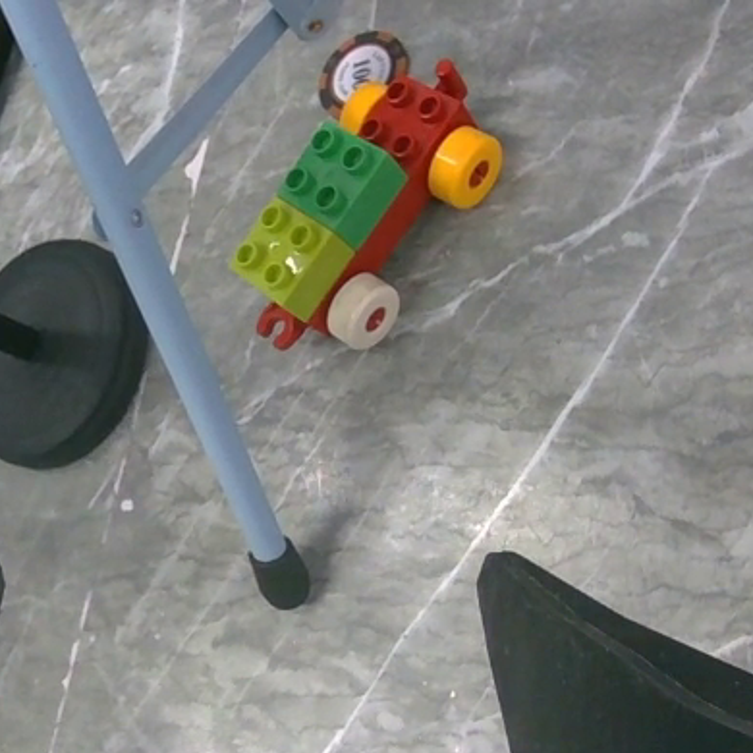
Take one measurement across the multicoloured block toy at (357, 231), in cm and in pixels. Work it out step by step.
Physical size: about 10.9 cm
Edge pixels: (306, 329), (448, 61)
Size in pixels = sqrt((448 - 306)^2 + (329 - 61)^2) = 303 px
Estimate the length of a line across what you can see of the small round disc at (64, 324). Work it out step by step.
Physical size: about 11.1 cm
Edge pixels: (18, 464), (91, 244)
Size in pixels = sqrt((91 - 18)^2 + (464 - 244)^2) = 232 px
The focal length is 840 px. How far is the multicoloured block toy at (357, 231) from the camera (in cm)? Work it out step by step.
Depth = focal length * physical size / size in pixels = 840 * 10.9 / 303 = 30.2 cm
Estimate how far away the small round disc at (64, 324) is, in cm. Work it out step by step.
Depth = focal length * physical size / size in pixels = 840 * 11.1 / 232 = 40.2 cm
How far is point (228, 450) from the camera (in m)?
0.276
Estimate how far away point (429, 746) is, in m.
0.288
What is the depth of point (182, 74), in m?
0.409
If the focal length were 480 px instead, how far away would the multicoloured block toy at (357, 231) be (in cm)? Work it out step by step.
Depth = focal length * physical size / size in pixels = 480 * 10.9 / 303 = 17.3 cm
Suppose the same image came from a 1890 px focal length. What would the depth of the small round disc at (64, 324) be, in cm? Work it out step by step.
Depth = focal length * physical size / size in pixels = 1890 * 11.1 / 232 = 90.4 cm
